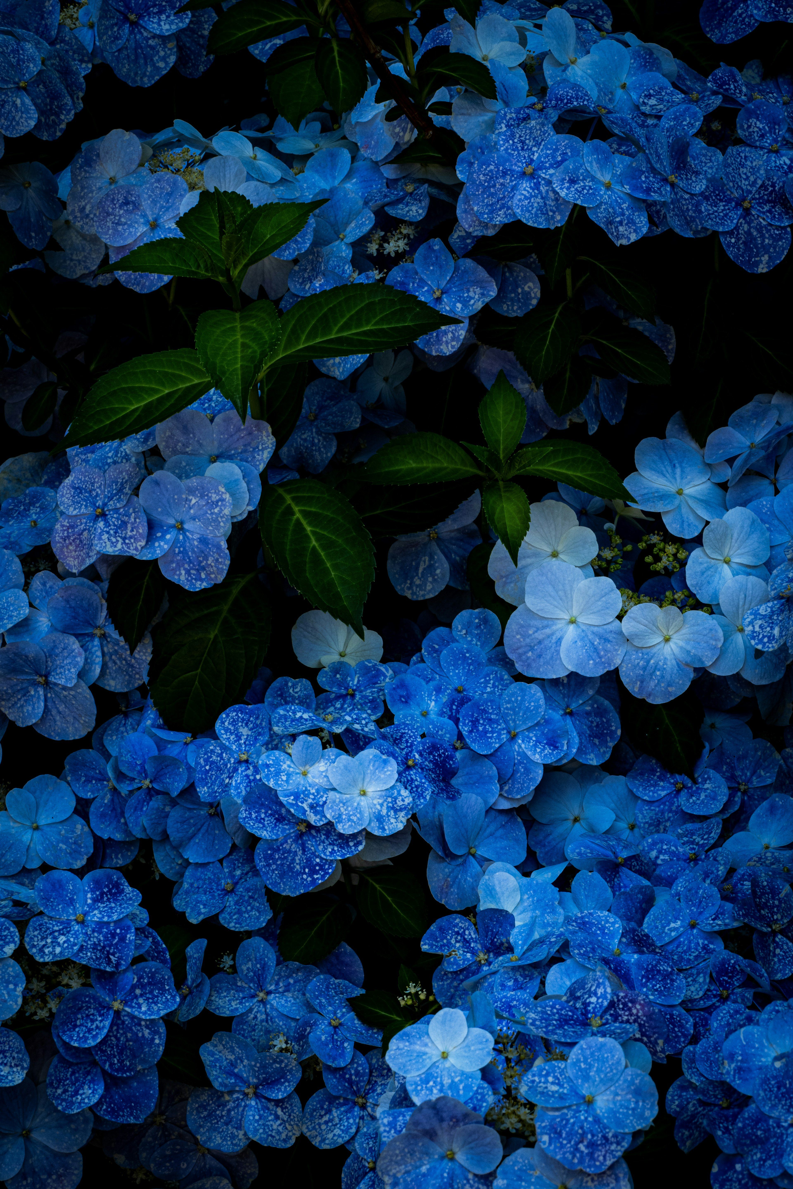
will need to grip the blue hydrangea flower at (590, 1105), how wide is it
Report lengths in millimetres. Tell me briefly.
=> It's about 52 mm across.
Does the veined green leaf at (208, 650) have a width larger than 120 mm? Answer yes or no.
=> no
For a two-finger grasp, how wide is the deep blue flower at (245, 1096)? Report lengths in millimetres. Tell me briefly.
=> Approximately 61 mm.
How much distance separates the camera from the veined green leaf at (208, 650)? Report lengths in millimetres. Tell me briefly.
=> I'd estimate 753 mm.
